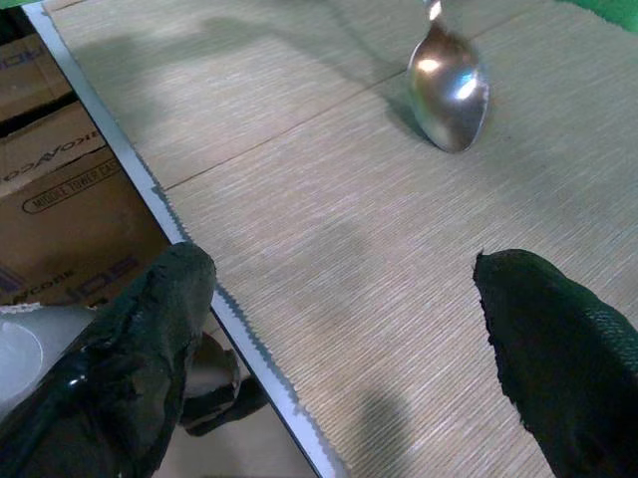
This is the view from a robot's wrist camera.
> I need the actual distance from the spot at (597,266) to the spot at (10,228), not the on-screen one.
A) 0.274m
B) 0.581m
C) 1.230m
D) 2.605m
B
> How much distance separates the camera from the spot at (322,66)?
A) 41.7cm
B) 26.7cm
B
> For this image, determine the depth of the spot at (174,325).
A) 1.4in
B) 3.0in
B
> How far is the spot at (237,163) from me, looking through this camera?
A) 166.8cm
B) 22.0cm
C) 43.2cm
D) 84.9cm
B
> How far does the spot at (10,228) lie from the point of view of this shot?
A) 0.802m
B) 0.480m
B
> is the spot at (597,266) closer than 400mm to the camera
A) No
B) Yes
B
